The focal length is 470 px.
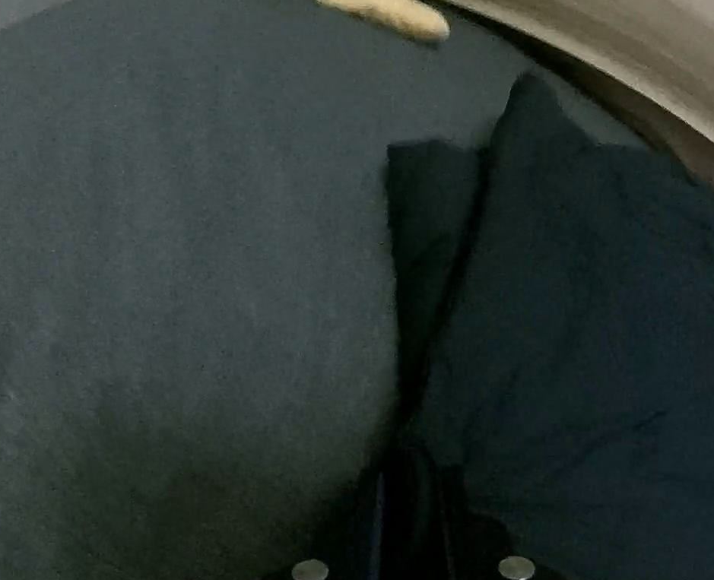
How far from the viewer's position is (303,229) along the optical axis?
0.602ft

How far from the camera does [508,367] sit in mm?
151

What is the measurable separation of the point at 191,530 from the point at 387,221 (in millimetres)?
147

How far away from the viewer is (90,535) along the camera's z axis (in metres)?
0.094

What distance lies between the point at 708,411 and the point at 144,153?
280mm

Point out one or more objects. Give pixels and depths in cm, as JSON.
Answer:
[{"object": "dark blue garment", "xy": [616, 335], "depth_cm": 17.5}, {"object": "headboard", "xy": [669, 31], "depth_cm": 43.0}, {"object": "bed", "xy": [99, 297], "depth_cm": 13.6}]

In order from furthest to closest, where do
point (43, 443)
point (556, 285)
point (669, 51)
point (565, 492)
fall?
point (669, 51) > point (556, 285) > point (565, 492) > point (43, 443)

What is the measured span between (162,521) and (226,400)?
1.59 inches

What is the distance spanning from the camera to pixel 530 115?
0.832ft

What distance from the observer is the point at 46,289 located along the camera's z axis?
13.1cm

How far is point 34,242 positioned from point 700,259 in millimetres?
328

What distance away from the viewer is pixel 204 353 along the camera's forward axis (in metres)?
0.137

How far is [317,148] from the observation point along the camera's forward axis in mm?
221

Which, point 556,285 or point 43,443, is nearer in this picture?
point 43,443

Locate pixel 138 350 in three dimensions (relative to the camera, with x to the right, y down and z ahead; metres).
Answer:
(-0.067, 0.016, 0.131)

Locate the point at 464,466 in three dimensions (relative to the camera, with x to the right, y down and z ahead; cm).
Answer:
(3.1, 5.2, 12.7)

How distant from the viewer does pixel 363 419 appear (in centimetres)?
14.1

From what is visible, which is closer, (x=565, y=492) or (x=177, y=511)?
(x=177, y=511)
